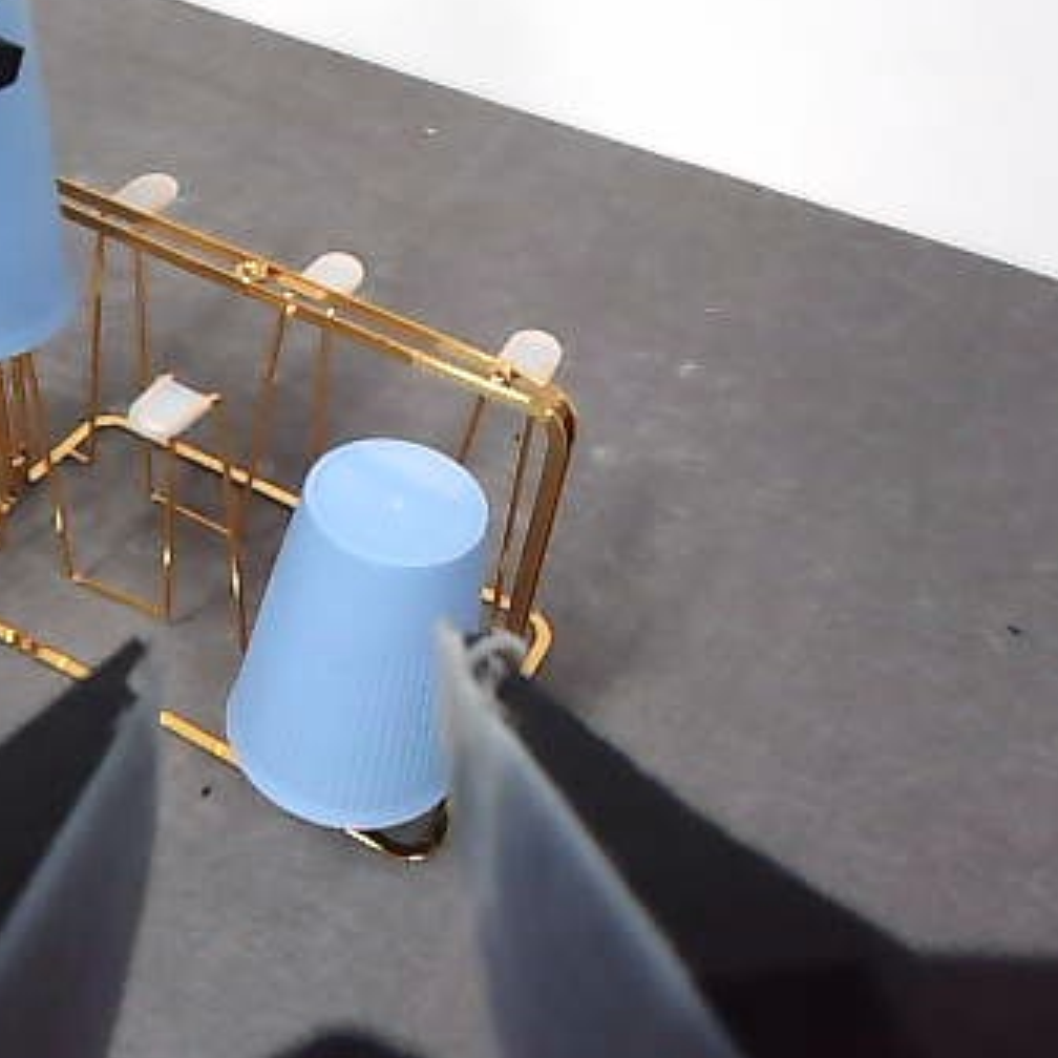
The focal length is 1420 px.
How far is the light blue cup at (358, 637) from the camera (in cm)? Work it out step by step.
Actual size ~ 12.6 cm
Opposite edges: (321, 823), (399, 441)
Size in pixels = sqrt((399 - 321)**2 + (823 - 441)**2) = 390 px
Depth = focal length * actual size / size in pixels = 1420 * 12.6 / 390 = 45.9 cm
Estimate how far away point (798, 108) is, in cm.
79.3
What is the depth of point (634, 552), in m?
0.603
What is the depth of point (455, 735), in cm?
13.0
